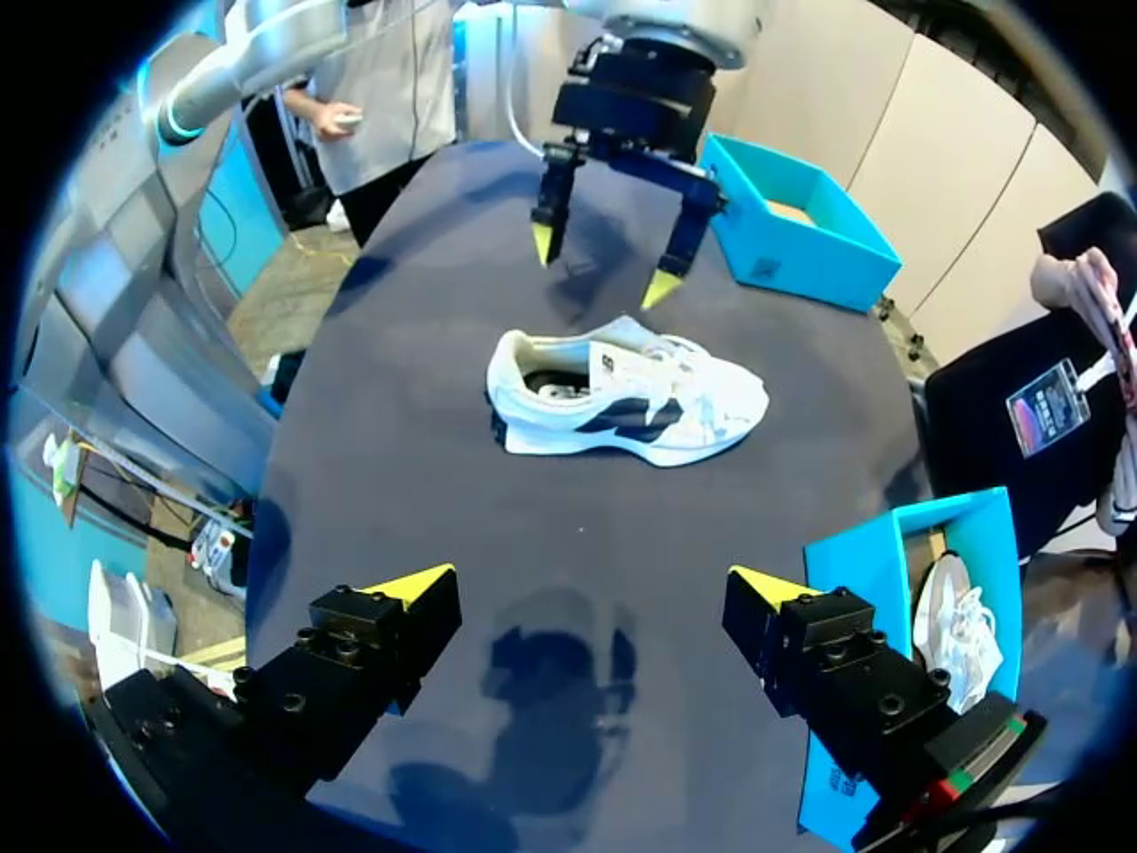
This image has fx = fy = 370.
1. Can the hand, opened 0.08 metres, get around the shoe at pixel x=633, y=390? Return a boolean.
False
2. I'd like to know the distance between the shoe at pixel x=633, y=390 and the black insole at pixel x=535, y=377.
0.107 metres.
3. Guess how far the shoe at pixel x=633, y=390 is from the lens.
0.309 metres.
